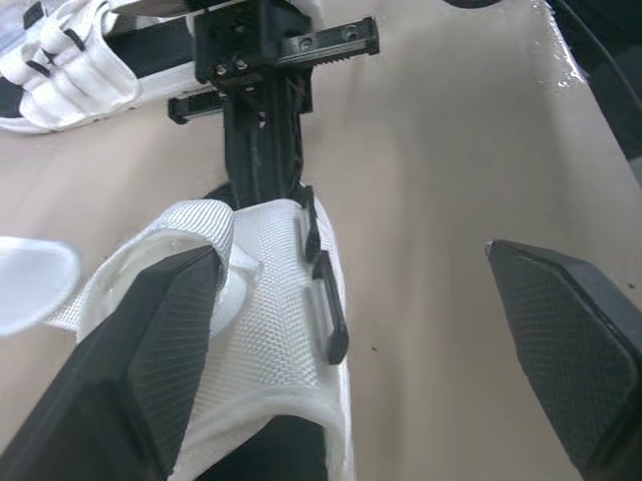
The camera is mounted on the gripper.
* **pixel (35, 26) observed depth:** 0.32 m
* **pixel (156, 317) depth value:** 0.07 m
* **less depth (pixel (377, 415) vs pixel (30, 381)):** pixel (377, 415)
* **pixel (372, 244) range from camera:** 0.19 m
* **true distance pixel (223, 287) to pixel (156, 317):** 0.04 m
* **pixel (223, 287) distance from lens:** 0.11 m
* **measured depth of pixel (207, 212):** 0.11 m
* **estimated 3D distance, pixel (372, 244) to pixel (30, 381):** 0.19 m
